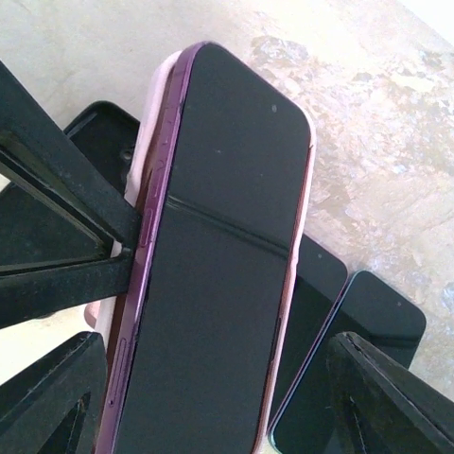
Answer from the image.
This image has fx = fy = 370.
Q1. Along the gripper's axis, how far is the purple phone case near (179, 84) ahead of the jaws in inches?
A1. around 1.9 inches

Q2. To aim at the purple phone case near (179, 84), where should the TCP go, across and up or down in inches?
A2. 0.5 inches left, then 2.4 inches up

